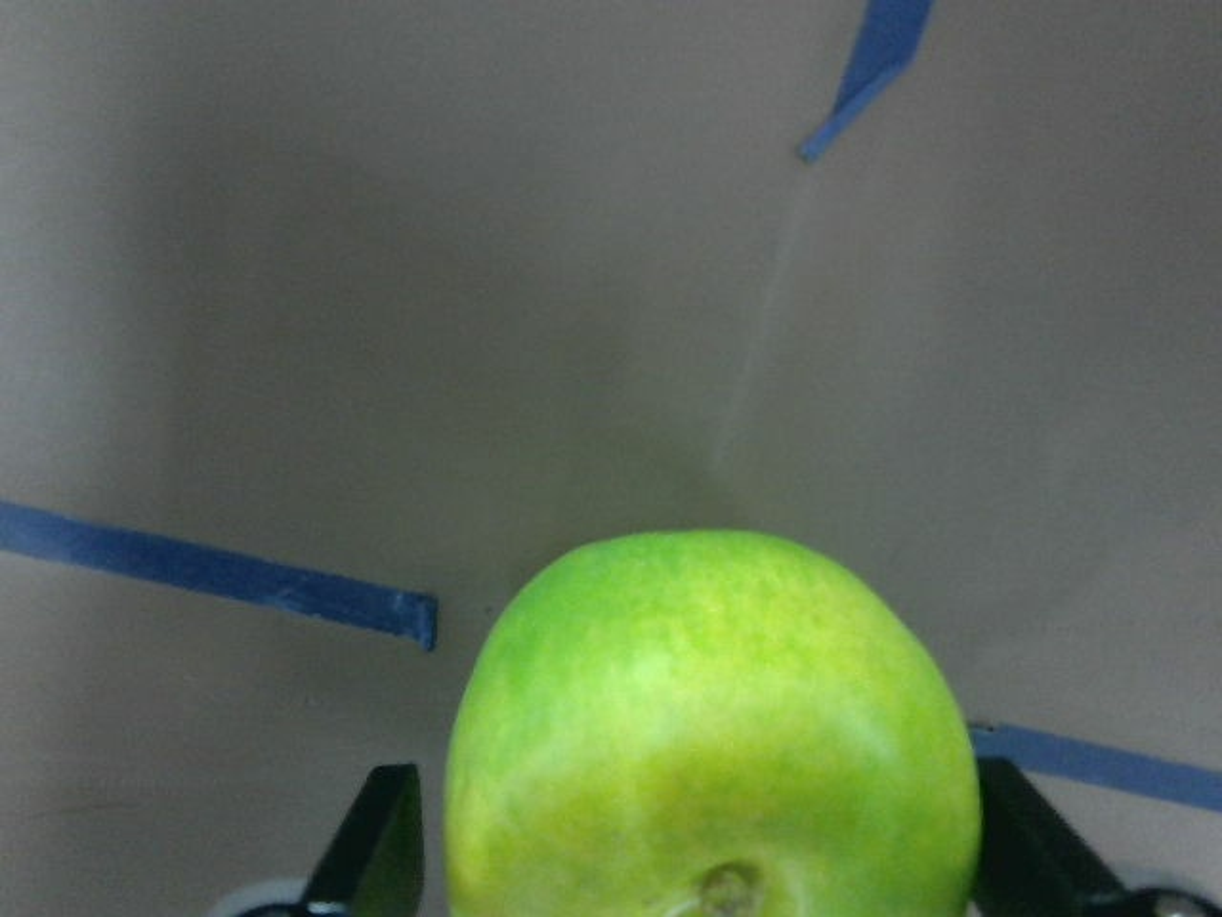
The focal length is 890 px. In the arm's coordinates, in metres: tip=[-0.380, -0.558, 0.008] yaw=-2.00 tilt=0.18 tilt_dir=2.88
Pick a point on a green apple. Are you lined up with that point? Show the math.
Green apple: pixel (707, 730)
Spot straight below the gripper: (674, 715)
Gap right in the picture ≈ -0.001 m
Gap up in the picture ≈ 0.030 m
Picture right, in the arm's axes = (cos(yaw), sin(yaw)) = (cos(-2.00), sin(-2.00)) = (-0.416, -0.909)
Picture up, in the arm's axes = (-sin(yaw), cos(yaw)) = (0.909, -0.416)
Move = gap right * picture right + gap up * picture up = -0.001 * (-0.416, -0.909) + 0.030 * (0.909, -0.416) = (0.028, -0.012) m
Target = tip + move = (-0.380, -0.558) + (0.028, -0.012) = (-0.352, -0.570) m
Distance to move = sqrt(0.028^2 + (-0.012)^2) = 0.030 m
Lined up (within 0.02 m)? 0.030 >= 0.02, so no
